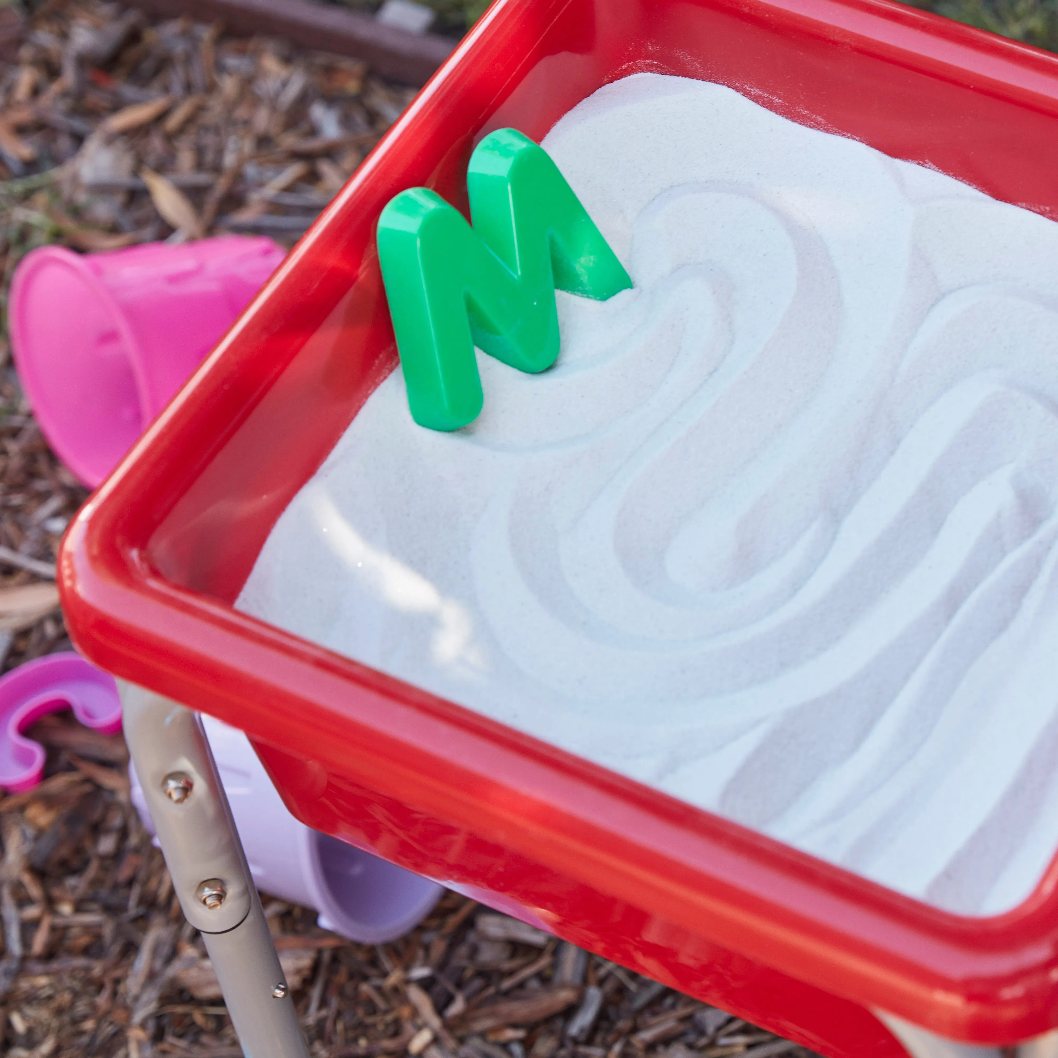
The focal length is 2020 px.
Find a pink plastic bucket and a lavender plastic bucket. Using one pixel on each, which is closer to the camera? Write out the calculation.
Pink plastic bucket: at (122, 334), depth ~ 116.0 cm
Lavender plastic bucket: at (309, 854), depth ~ 98.1 cm
Depths: 98.1 < 116.0
Closer: lavender plastic bucket
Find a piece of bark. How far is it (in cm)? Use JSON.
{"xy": [522, 1008], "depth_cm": 102.4}
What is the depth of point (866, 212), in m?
0.914
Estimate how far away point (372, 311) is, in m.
0.852
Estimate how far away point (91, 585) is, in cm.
73.5
